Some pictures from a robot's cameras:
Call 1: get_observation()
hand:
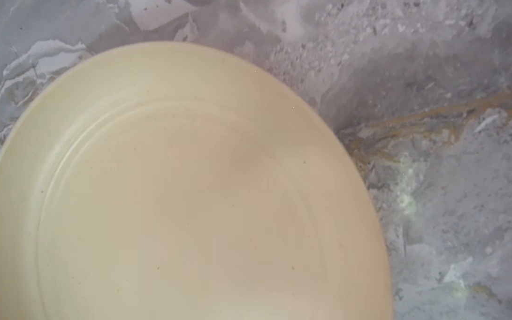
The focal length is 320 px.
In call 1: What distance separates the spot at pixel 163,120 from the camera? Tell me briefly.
16.5 centimetres.
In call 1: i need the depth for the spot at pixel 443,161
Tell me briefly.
13.4 centimetres from the camera.
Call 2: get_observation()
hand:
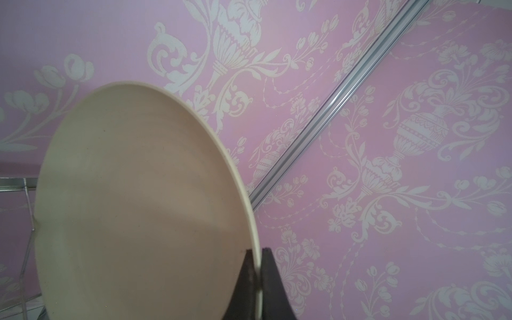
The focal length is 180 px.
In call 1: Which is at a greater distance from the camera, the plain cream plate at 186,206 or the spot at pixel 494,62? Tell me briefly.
It would be the plain cream plate at 186,206.
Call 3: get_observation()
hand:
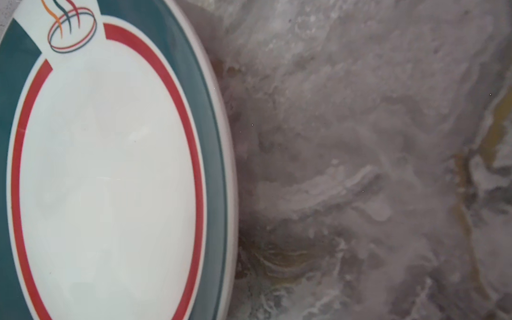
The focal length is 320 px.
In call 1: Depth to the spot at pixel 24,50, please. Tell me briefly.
Somewhere near 19.0 centimetres.
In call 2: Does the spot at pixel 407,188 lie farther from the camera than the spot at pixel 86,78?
yep
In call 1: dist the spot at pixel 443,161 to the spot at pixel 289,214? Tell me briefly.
Best guess: 7.0 centimetres.
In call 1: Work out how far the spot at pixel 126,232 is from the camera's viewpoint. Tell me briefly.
I'd say 17.4 centimetres.
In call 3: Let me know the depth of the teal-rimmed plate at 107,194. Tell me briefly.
Depth: 15.0 centimetres.
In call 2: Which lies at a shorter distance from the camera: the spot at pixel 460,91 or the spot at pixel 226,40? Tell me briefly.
The spot at pixel 226,40 is closer.
